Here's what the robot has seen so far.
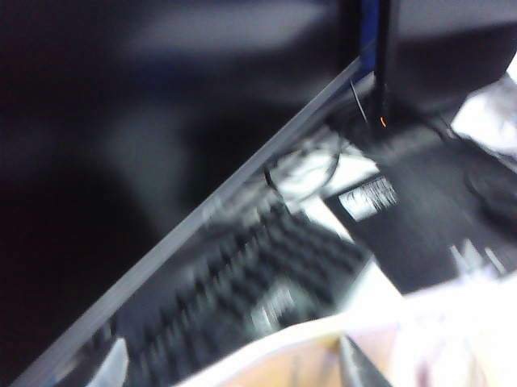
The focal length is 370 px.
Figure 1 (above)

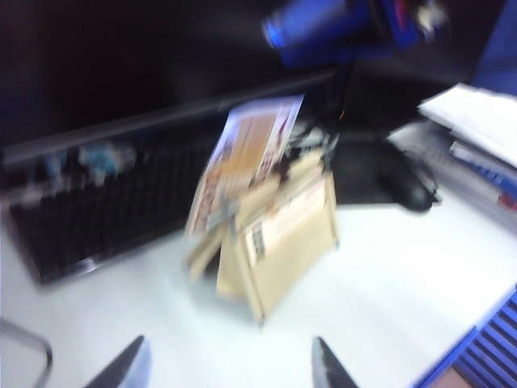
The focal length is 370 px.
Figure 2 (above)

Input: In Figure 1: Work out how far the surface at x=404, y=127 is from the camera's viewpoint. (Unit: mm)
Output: Estimated at 581 millimetres.
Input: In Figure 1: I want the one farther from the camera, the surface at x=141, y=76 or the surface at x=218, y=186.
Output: Probably the surface at x=218, y=186.
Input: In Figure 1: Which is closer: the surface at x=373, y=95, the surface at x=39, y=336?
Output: The surface at x=39, y=336 is in front.
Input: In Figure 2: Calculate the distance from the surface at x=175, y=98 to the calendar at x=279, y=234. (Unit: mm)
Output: Somewhere around 241 millimetres.
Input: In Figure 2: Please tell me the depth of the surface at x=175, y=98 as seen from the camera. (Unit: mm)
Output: 508 millimetres from the camera.
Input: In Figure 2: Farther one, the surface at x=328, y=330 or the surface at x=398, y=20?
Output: The surface at x=328, y=330 is the farther one.
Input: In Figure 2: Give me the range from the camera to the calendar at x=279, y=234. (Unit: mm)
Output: Estimated at 428 millimetres.
